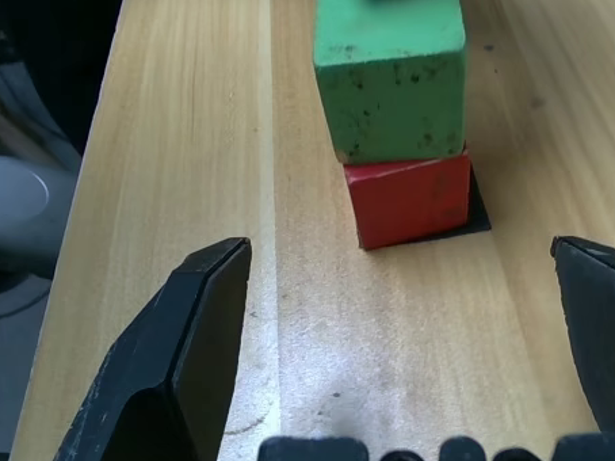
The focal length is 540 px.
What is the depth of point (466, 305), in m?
0.179
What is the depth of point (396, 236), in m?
0.193
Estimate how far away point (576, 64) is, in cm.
23.8
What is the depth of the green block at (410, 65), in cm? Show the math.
Physical size: about 3.8 cm
Edges: (316, 75), (465, 60)
Apparent size = sqrt((465 - 316)^2 + (75 - 60)^2) = 150 px
Depth = focal length * physical size / apparent size = 540 * 3.8 / 150 = 13.7 cm
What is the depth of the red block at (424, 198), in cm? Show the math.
Physical size: about 3.9 cm
Edges: (354, 207), (467, 193)
Apparent size = sqrt((467 - 354)^2 + (207 - 193)^2) = 114 px
Depth = focal length * physical size / apparent size = 540 * 3.9 / 114 = 18.5 cm
